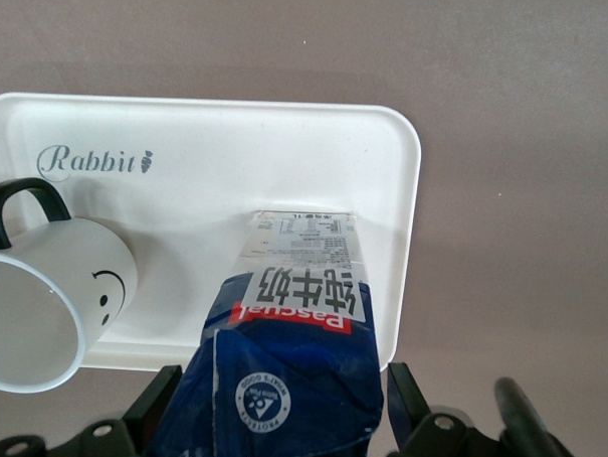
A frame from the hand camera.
Please report the distance between the lens and the spot at column 168, row 10.
[1] 252 mm
[2] 145 mm
[3] 439 mm
[1] 252 mm
Identify whichever of the spot at column 386, row 291 and the dark blue milk seen at column 287, row 341 lies farther from the camera.
[1] the dark blue milk seen at column 287, row 341
[2] the spot at column 386, row 291
[2] the spot at column 386, row 291
Estimate depth: the spot at column 452, row 155.
[1] 274 mm
[2] 487 mm
[1] 274 mm
How far into the scene is the spot at column 503, row 286, counting from the camera?
[1] 305 mm
[2] 628 mm
[1] 305 mm
closer to camera: the spot at column 208, row 278 or the spot at column 258, row 19?
[1] the spot at column 258, row 19
[2] the spot at column 208, row 278
[1] the spot at column 258, row 19
Work out how far the spot at column 382, row 135 is from the camera's viewpoint.
[1] 138 mm
[2] 266 mm
[2] 266 mm
